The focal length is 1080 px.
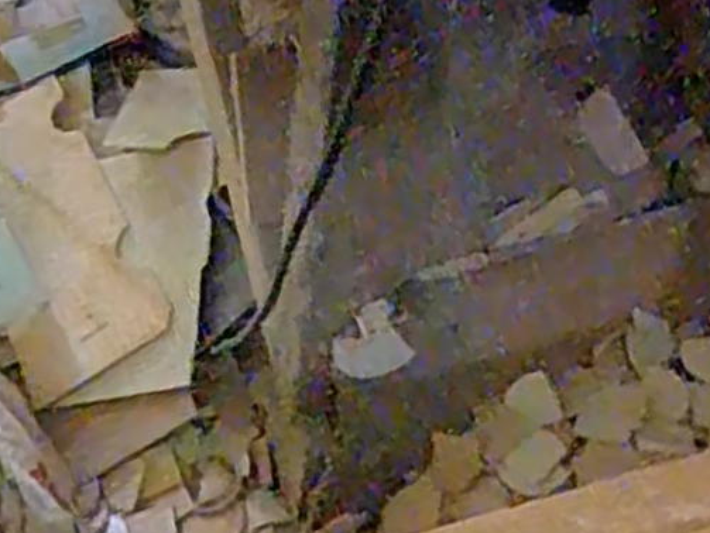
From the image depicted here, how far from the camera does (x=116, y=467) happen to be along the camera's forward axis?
2.929 feet

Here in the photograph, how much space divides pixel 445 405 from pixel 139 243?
356 millimetres

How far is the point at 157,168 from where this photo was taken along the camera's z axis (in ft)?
3.37

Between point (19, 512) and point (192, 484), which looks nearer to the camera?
point (19, 512)

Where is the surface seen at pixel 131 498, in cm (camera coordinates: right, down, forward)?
(-17.8, 18.4, 87.7)

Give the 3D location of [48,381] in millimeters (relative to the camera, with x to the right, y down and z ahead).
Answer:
(-261, 97, 931)

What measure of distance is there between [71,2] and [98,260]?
39.0 cm

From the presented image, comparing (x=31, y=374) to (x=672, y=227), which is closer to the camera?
(x=672, y=227)

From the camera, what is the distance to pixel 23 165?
3.564ft

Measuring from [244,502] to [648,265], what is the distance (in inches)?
14.10

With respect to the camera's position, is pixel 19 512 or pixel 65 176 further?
pixel 65 176

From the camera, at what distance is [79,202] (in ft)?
3.43

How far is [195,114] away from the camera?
1.02 m

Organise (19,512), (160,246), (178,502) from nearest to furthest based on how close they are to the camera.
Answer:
(19,512) < (178,502) < (160,246)

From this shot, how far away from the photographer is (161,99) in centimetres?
104.9

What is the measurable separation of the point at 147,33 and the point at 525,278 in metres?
0.60

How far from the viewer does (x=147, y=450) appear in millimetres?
898

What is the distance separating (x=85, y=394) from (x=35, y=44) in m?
0.48

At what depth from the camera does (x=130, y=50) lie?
117.9 cm

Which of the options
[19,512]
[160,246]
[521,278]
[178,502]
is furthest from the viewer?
[160,246]

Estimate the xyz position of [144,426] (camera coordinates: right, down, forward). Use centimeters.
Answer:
(-17.4, 13.2, 90.7)

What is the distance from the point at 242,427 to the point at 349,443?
13.0 centimetres

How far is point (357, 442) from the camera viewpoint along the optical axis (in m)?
0.80
